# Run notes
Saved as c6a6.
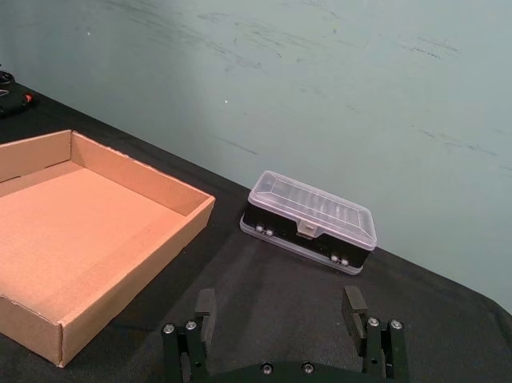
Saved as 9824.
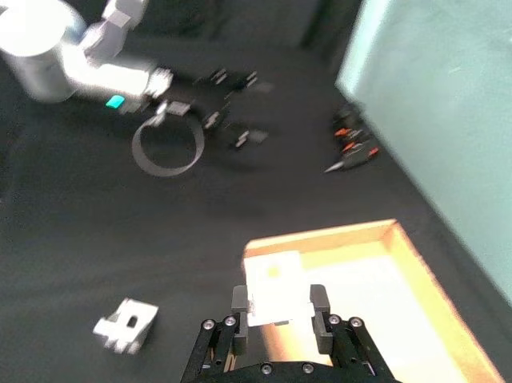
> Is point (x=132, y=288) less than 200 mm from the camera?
No
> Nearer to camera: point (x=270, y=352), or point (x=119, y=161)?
point (x=270, y=352)
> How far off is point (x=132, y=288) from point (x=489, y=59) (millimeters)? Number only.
811
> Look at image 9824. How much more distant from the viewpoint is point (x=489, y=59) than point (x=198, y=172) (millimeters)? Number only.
212
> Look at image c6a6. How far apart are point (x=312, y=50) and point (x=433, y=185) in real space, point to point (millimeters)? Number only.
369
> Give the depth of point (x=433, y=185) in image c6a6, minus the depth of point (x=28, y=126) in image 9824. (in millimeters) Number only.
183
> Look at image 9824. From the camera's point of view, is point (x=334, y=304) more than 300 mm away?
Yes
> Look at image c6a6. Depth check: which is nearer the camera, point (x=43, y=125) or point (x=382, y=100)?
point (x=43, y=125)
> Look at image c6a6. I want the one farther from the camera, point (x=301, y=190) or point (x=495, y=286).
point (x=495, y=286)
